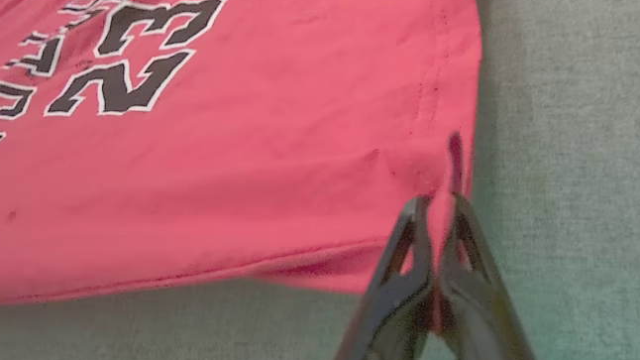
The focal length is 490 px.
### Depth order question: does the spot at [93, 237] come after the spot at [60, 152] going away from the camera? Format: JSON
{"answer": false}

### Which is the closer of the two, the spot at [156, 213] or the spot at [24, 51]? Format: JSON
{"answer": "spot at [156, 213]"}

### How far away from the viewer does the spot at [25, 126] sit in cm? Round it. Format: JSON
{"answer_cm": 26}

